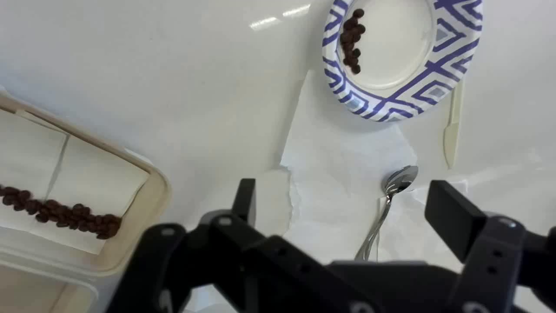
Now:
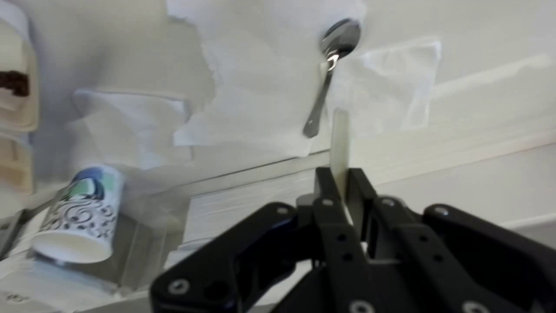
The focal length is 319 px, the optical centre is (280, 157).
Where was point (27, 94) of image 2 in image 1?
[112, 235]
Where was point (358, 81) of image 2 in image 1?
[406, 212]
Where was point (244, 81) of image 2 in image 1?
[316, 215]
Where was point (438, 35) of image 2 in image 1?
[464, 175]
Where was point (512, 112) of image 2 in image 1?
hidden
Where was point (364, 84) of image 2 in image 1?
[411, 214]
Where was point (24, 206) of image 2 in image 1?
out of view
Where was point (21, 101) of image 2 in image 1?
[104, 244]
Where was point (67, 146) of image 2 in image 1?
hidden
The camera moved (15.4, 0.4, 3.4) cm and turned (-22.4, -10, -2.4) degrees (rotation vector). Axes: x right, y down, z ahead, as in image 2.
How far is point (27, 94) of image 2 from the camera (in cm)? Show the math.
Match in image 1: (112, 235)
Lens distortion: small
Without the rotation = (112, 235) rotated by (22.4, 10, 2.4) degrees = (180, 102)
Parallax in x = 180 - 27 = 153 px
Pixels from centre = 180 - 280 = -100 px
Depth = (focal length * move right - pixels from centre * move ahead) / parallax = (319 * 15.4 - (-100) * 3.4) / 153 = (4912.6 - (-340)) / 153 = 5252.6 / 153 = 34.3 cm
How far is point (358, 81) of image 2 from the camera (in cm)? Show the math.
Match in image 1: (406, 212)
Lens distortion: small
Without the rotation = (406, 212) rotated by (22.4, 10, 2.4) degrees = (478, 92)
Parallax in x = 478 - 358 = 120 px
Pixels from centre = 478 - 280 = 198 px
Depth = (focal length * move right - pixels from centre * move ahead) / parallax = (319 * 15.4 - 198 * 3.4) / 120 = (4912.6 - 673.2) / 120 = 4239.4 / 120 = 35.3 cm
